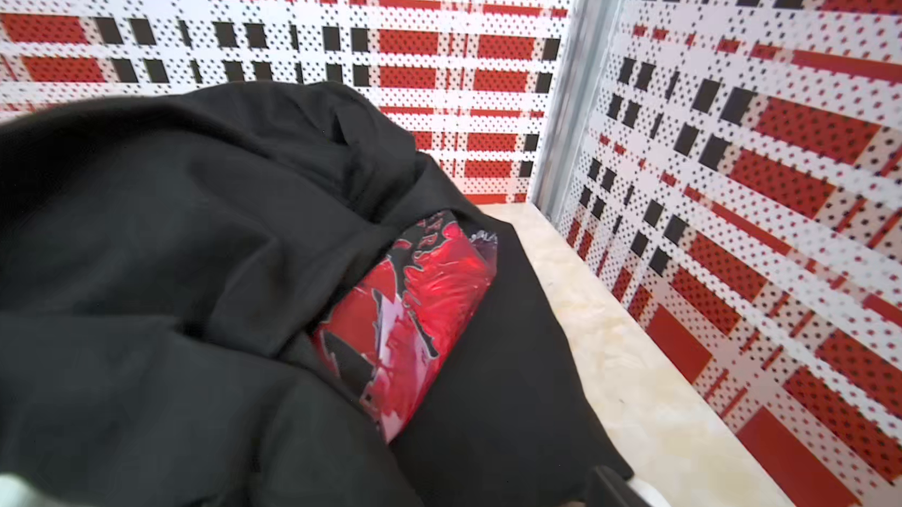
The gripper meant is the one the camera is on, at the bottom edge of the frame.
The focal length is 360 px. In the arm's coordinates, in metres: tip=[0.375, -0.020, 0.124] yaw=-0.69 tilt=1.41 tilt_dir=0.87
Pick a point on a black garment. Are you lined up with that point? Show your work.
Black garment: at (149, 253)
Going straight down, the gripper lands: below the picture
Error right in the picture ~ -0.067 m
Error up in the picture ~ 0.031 m
Picture right, in the arm's axes = (cos(yaw), sin(yaw)) = (cos(-0.69), sin(-0.69)) = (0.771, -0.637)
Picture up, in the arm's axes = (-sin(yaw), cos(yaw)) = (0.637, 0.771)
Move = error right * picture right + error up * picture up = -0.067 * (0.771, -0.637) + 0.031 * (0.637, 0.771) = (-0.032, 0.067) m
Target = tip + move = (0.375, -0.020) + (-0.032, 0.067) = (0.343, 0.047) m
Distance to move = sqrt((-0.032)**2 + 0.067**2) = 0.074 m
Lined up (within 0.02 m)? 0.074 >= 0.02, so no
